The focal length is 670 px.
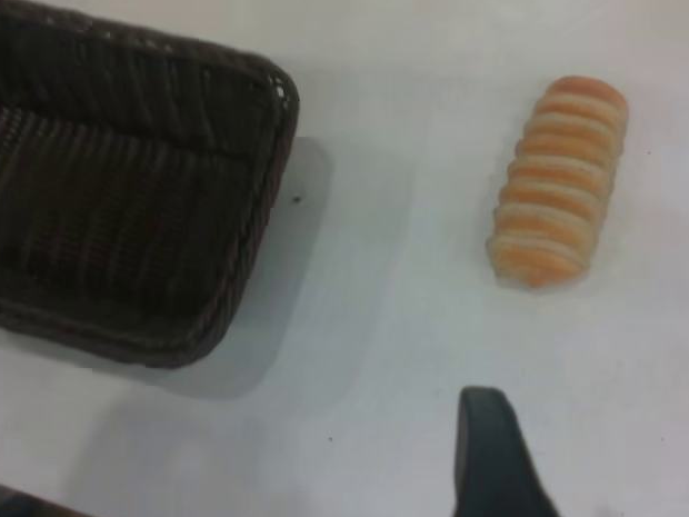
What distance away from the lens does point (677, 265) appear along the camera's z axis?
0.427 m

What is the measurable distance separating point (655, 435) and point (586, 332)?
0.226ft

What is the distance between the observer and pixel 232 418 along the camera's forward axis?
17.21 inches

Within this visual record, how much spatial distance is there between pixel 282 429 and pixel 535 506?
0.356 metres

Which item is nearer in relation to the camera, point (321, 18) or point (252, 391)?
point (252, 391)

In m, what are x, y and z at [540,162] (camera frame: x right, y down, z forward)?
(0.122, -0.060, 0.426)

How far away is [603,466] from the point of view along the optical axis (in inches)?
15.33

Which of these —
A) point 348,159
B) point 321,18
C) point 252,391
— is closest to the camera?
point 252,391

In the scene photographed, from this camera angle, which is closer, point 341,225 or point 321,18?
point 341,225

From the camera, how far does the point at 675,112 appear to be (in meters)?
0.468

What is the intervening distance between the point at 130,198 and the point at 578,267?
316mm

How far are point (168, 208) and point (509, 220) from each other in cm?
24.1

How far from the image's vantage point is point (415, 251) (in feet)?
1.512

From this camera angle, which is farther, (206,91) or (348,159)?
(348,159)

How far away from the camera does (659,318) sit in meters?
0.416

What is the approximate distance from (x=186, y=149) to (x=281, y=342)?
0.540 feet

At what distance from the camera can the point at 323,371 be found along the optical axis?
439 millimetres

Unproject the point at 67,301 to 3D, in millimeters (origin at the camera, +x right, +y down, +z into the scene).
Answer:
(-178, 28, 434)

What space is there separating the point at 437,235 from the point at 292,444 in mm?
168

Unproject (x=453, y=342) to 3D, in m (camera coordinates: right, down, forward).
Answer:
(0.070, 0.054, 0.432)

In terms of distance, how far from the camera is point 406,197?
47.8 centimetres

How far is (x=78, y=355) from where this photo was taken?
47.4 cm

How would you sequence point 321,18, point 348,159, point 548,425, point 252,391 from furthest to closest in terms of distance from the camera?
point 321,18, point 348,159, point 252,391, point 548,425
